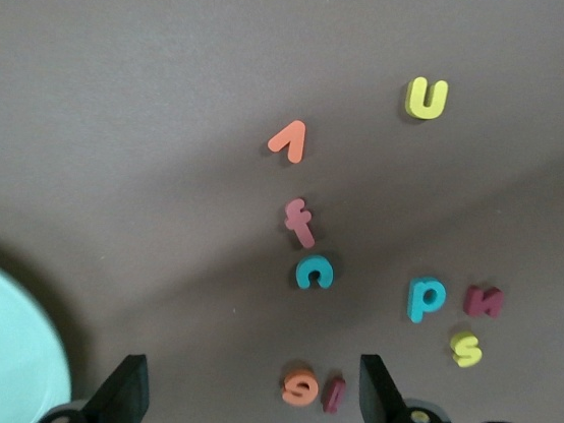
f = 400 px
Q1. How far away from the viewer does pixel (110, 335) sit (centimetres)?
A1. 26.0 cm

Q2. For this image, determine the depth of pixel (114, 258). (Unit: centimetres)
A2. 24.9 cm

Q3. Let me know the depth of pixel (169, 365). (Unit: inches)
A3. 10.7 in

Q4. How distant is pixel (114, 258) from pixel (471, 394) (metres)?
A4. 0.289 m

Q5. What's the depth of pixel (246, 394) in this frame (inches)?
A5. 11.2 in

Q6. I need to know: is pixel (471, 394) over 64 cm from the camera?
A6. no

